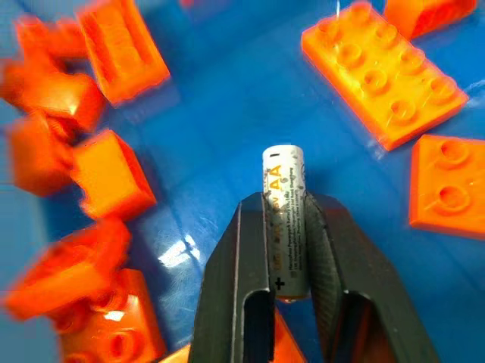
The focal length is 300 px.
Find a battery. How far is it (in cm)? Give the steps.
Position in the image: (283, 164)
Endpoints: (282, 145), (288, 300)
Size in the image = √((288 - 282)² + (300 - 145)²) = 155 px
Actual size ≈ 4.7 cm
Depth = focal length · actual size / size in the image = 300 · 4.7 / 155 = 9.1 cm
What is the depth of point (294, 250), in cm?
8.5
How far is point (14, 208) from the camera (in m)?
0.129
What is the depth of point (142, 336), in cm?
9.4
